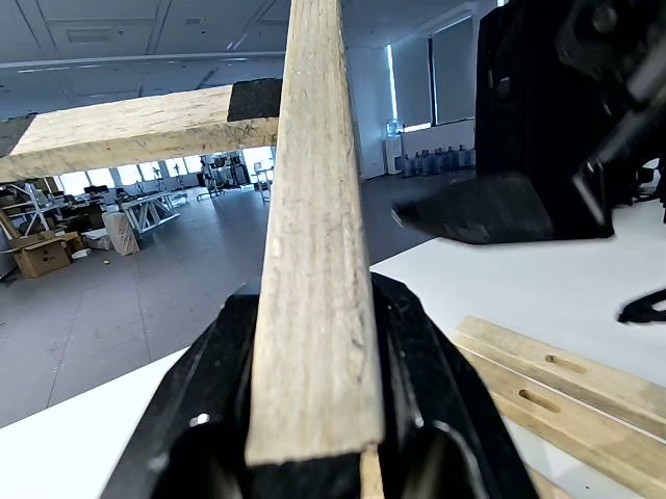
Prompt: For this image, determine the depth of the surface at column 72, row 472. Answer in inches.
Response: Somewhere near 11.3 inches.

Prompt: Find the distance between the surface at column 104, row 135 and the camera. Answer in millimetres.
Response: 127 millimetres.

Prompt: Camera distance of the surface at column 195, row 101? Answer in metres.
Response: 0.135 metres, roughly.

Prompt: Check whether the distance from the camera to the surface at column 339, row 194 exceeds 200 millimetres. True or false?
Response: False

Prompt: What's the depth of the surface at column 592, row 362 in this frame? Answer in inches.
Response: I'd estimate 11.2 inches.

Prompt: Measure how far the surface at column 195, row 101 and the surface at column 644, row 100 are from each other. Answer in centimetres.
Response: Somewhere around 16.8 centimetres.

